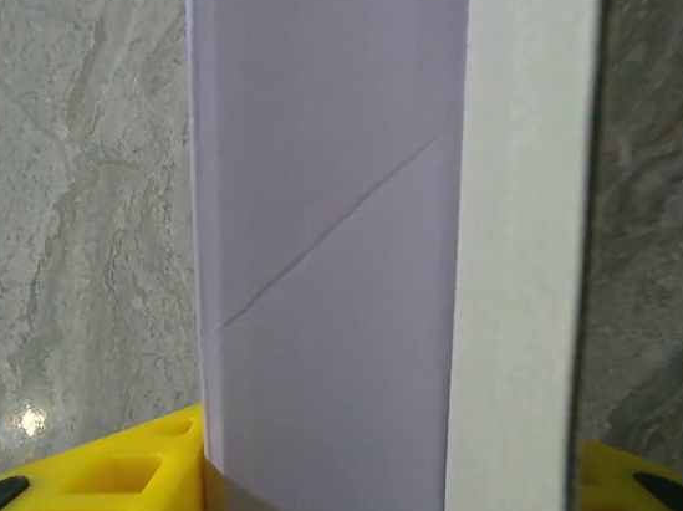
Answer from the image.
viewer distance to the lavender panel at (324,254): 0.065 m
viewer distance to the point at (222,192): 0.063 m
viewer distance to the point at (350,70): 0.061 m
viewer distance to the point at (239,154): 0.062 m
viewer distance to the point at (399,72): 0.060 m
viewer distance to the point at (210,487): 0.071 m
